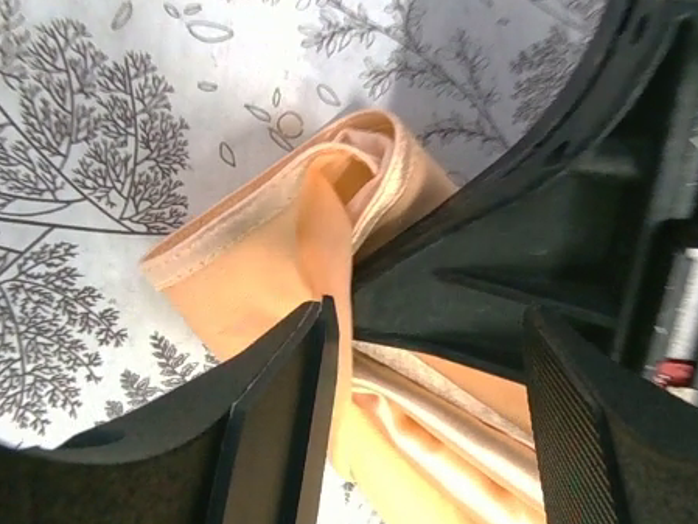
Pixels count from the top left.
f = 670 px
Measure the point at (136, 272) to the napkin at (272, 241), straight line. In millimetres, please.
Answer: About 37 millimetres apart.
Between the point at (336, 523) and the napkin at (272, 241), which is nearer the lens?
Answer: Closer: the napkin at (272, 241)
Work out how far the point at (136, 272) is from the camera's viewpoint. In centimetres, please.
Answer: It's 18.1 centimetres away.
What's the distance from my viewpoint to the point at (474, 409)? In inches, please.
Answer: 8.2 inches or so.
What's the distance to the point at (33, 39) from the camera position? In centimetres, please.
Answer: I'd say 16.2 centimetres.
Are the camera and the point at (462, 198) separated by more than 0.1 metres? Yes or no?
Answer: Yes.
